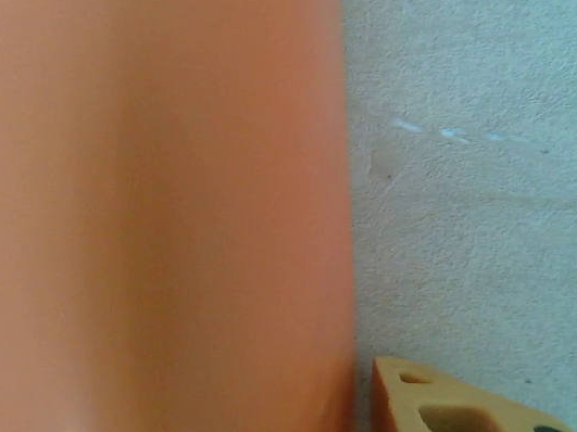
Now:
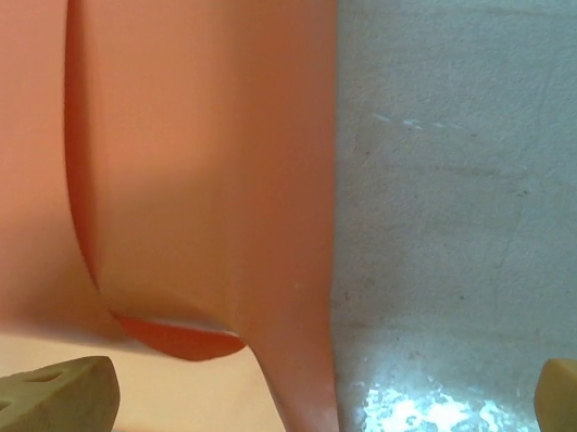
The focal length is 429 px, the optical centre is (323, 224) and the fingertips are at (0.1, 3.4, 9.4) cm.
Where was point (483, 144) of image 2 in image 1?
[558, 165]
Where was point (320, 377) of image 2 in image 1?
out of view
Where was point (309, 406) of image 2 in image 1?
out of view
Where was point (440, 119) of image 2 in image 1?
[495, 129]
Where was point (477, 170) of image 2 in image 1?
[550, 202]
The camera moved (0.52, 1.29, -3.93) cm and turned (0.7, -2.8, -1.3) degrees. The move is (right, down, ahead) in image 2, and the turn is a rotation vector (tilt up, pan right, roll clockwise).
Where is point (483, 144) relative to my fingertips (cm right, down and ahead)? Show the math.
Match in image 1: (558, 165)
Lens distortion: small
Without the rotation = (558, 165) rotated by (-0.7, 2.8, 1.3) degrees = (587, 174)
Parallax in x = 587 - 483 = 104 px
Pixels from centre = 587 - 323 = 264 px
Depth = (focal length * move right - pixels from centre * move ahead) / parallax = (429 * 0.52 - 264 * (-3.93)) / 104 = (223.08 - (-1037.52)) / 104 = 1260.6 / 104 = 12.1 cm
Right of the camera = (x - centre x) * depth / focal length = (483 - 323) * 12.1 / 429 = 4.5 cm
Down from the camera = (y - centre y) * depth / focal length = (144 - 224) * 12.1 / 429 = -2.3 cm
Offset = (right, down, depth) - fingertips = (4.5, -2.3, 12.1) - (0.1, 3.4, 9.4) = (4.4, -5.7, 2.7) cm
Is that point where the fingertips would close? no
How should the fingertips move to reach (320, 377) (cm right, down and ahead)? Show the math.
Match in image 1: out of view, so can't triangulate
Estimated depth: about 12.6 cm
Right of the camera = (x - centre x) * depth / focal length = (320 - 323) * 12.6 / 429 = -0.1 cm
Down from the camera = (y - centre y) * depth / focal length = (377 - 224) * 12.6 / 429 = 4.5 cm
Offset = (right, down, depth) - fingertips = (-0.1, 4.5, 12.6) - (0.1, 3.4, 9.4) = (-0.2, 1.1, 3.2) cm
Is that point where the fingertips would close? no
